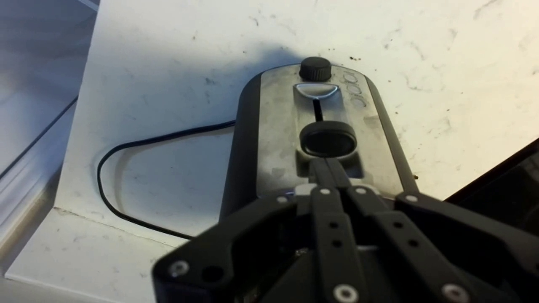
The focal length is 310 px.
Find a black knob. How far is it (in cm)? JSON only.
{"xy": [315, 70], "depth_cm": 26.6}
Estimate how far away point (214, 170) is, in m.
0.419
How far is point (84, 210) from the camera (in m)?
0.483
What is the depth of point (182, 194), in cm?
45.2
